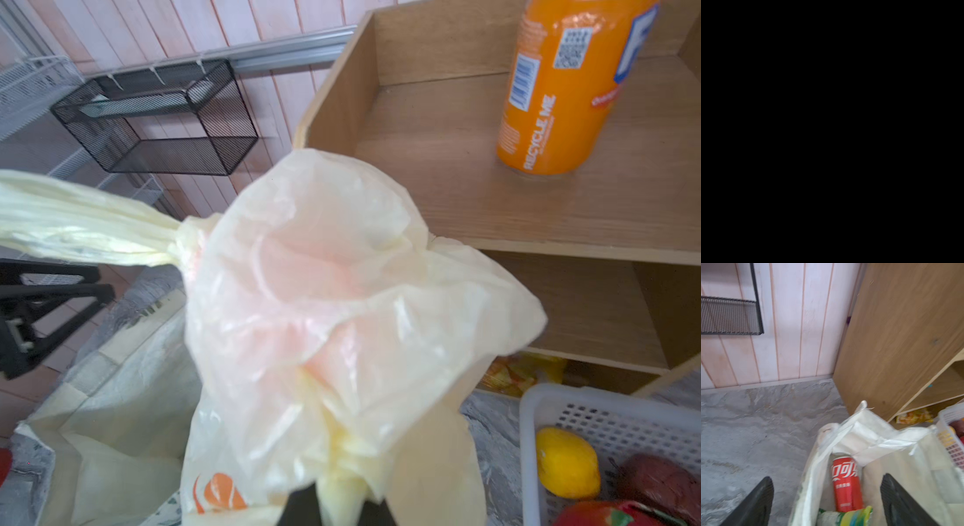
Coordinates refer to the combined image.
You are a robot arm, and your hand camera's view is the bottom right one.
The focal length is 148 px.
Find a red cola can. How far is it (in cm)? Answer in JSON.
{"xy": [846, 488], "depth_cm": 33.6}
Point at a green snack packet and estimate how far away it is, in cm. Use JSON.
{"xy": [848, 516], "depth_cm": 27.5}
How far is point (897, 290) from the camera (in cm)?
26.3
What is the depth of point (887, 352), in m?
0.306
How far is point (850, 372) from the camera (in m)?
0.454
